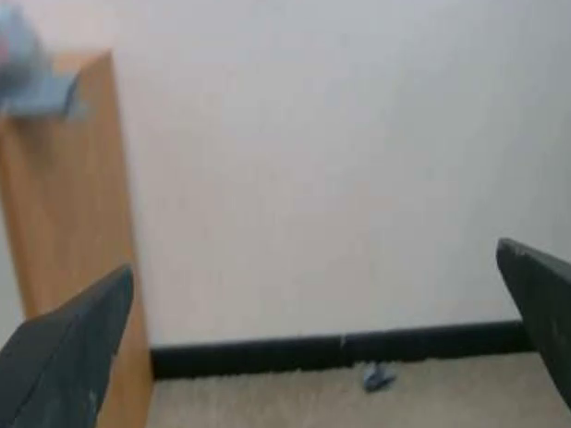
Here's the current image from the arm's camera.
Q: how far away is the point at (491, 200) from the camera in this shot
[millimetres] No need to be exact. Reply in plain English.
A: The point at (491, 200) lies at roughly 758 millimeters from the camera.
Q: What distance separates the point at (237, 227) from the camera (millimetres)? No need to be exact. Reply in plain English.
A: The point at (237, 227) is at a depth of 744 millimeters.
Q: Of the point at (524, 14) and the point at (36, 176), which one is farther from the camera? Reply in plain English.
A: Of the pair the point at (36, 176) and the point at (524, 14), the one farther out is the point at (524, 14).
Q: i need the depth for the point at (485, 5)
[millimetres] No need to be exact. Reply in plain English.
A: The point at (485, 5) appears at a camera distance of 668 millimeters.
